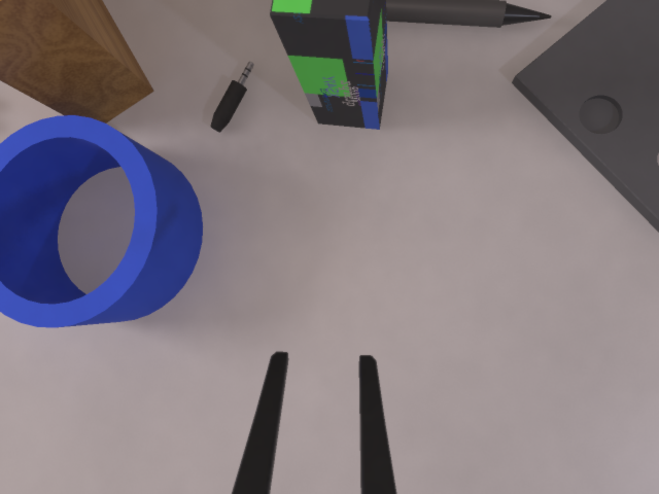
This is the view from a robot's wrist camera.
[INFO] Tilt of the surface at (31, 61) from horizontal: 90 deg
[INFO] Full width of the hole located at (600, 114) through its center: 1.9 cm
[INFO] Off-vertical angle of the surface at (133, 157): 89 deg
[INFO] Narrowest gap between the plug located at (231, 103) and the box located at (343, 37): 3.9 cm
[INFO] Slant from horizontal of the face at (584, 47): 0 deg
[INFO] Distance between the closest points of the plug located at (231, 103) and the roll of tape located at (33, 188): 2.9 cm
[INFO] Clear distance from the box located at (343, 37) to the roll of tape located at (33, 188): 7.6 cm
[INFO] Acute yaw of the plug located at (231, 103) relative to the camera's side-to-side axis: 62 deg
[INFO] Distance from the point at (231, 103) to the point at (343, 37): 10.4 cm
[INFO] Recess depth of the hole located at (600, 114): 0.4 cm
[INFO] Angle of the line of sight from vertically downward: 10 deg
